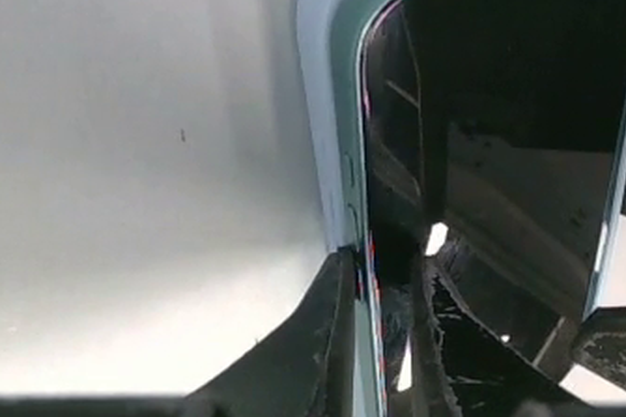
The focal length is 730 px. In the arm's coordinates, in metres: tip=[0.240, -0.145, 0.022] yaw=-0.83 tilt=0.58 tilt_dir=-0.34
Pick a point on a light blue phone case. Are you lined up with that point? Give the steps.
Light blue phone case: pixel (322, 10)
Spot straight below the gripper: (350, 230)
Offset right in the image ≈ -0.007 m
Offset up in the image ≈ 0.056 m
Image right, in the arm's axes = (cos(yaw), sin(yaw)) = (cos(-0.83), sin(-0.83)) = (0.675, -0.738)
Image up, in the arm's axes = (-sin(yaw), cos(yaw)) = (0.738, 0.675)
Move = offset right × image right + offset up × image up = -0.007 × (0.675, -0.738) + 0.056 × (0.738, 0.675) = (0.037, 0.043) m
Goal = tip + move = (0.240, -0.145) + (0.037, 0.043) = (0.277, -0.102) m
Distance to move = √(0.037² + 0.043²) = 0.057 m
Lined up (within 0.02 m)? 0.057 ≥ 0.02, so no
